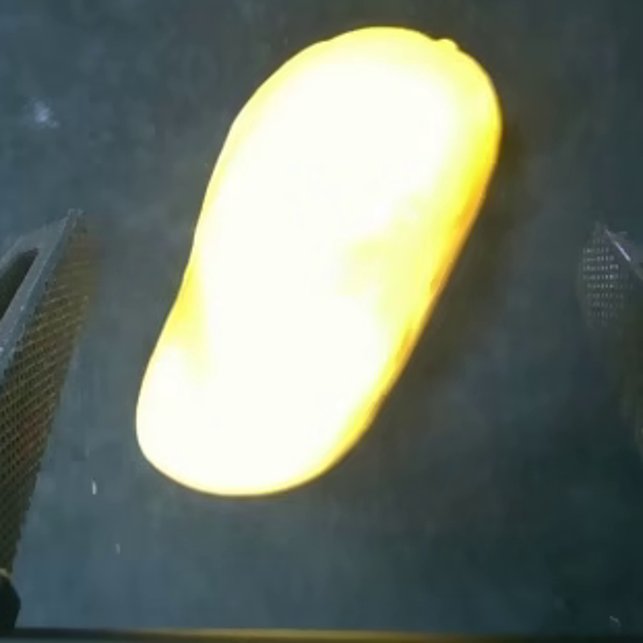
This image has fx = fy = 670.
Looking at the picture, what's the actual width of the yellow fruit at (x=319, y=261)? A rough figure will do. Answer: 5 cm
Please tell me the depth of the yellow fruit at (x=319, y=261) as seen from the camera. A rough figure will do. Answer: 13 cm
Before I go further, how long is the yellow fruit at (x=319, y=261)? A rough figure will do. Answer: 11 cm
